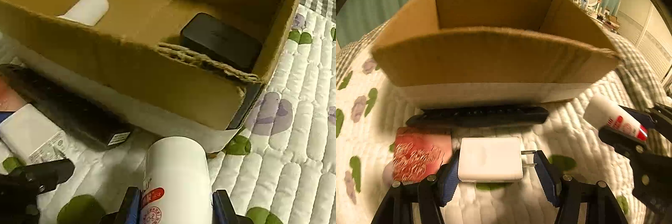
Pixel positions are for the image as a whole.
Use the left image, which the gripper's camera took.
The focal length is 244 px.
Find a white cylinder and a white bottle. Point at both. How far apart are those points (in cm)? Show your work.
White cylinder: at (87, 9), depth ~ 21.9 cm
White bottle: at (177, 214), depth ~ 9.4 cm
Difference in the image plane ~ 18.7 cm
Depth difference = 21.9 - 9.4 = 12.5 cm
Straight-line distance = sqrt(difference in the image plane**2 + depth difference**2) = sqrt(18.7**2 + 12.5**2) = 22.5 cm
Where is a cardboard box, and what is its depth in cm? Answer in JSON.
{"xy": [138, 64], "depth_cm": 11.3}
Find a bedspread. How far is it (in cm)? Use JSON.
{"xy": [316, 183], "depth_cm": 15.3}
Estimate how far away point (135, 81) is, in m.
0.127
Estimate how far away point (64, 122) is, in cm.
18.2
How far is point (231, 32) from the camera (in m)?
0.199
